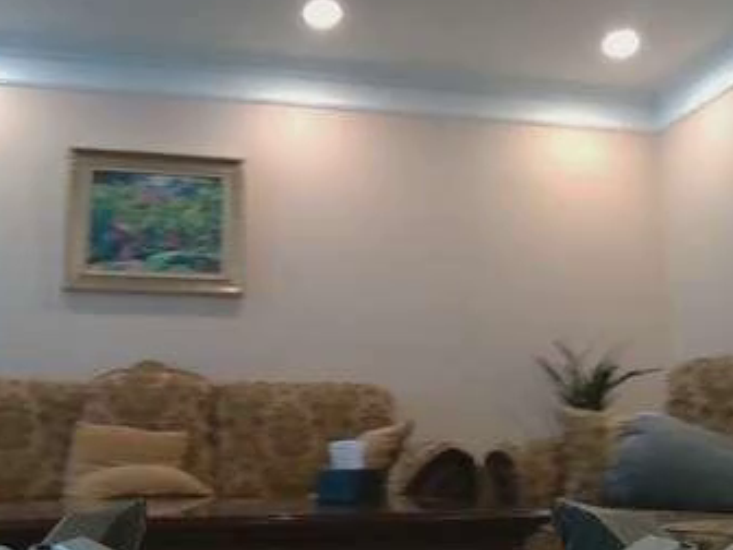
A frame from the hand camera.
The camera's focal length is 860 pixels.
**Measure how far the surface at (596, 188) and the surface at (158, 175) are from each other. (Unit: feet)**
Somewhere around 7.4 feet.

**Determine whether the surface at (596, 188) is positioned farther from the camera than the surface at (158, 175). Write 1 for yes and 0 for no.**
1

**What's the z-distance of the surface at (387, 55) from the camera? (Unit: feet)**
Depth: 13.8 feet.

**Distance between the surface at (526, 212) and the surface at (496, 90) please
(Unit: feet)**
2.1 feet or so.

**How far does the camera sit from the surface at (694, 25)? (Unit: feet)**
Roughly 13.3 feet.

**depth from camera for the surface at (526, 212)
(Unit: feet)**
Looks like 14.4 feet.

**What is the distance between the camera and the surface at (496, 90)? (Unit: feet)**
14.7 feet.

